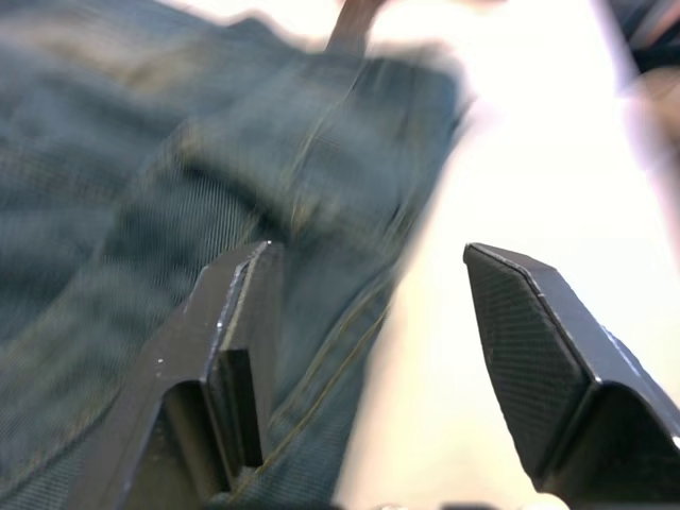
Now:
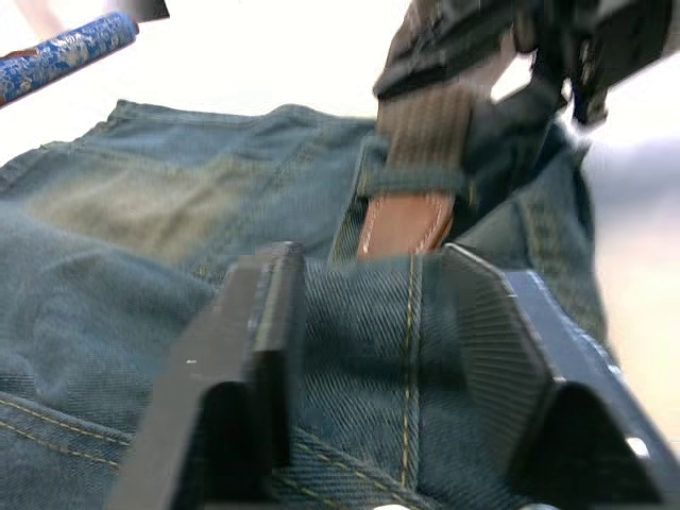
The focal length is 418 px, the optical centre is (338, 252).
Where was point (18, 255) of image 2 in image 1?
out of view
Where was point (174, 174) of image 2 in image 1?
[144, 36]
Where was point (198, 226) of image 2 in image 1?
[159, 78]
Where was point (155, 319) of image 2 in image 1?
[115, 126]
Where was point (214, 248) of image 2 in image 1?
[171, 95]
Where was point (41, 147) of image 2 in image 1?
out of view
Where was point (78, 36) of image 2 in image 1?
out of view
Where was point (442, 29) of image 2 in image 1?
out of view
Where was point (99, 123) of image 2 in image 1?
out of view
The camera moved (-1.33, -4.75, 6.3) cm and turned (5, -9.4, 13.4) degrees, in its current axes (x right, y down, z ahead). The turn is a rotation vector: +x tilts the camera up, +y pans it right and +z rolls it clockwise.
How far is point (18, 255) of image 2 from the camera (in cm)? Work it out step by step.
Same point in image 1: out of view, so can't triangulate
Estimated depth ≈ 21.8 cm
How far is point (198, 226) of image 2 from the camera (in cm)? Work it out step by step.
Same point in image 1: (159, 78)
Lens distortion: small
Corrected for the turn = (159, 78) rotated by (-5, 9.4, -13.4) degrees = (211, 162)
Shift in y = 162 - 226 = -64 px
Pixels from centre = 162 - 252 = -90 px
Depth = (focal length * move down - pixels from centre * move ahead) / shift = (418 * (-4.75) - (-90) * 6.3) / (-64) = (-1985.5 - (-567)) / (-64) = -1418.5 / (-64) = 22.2 cm
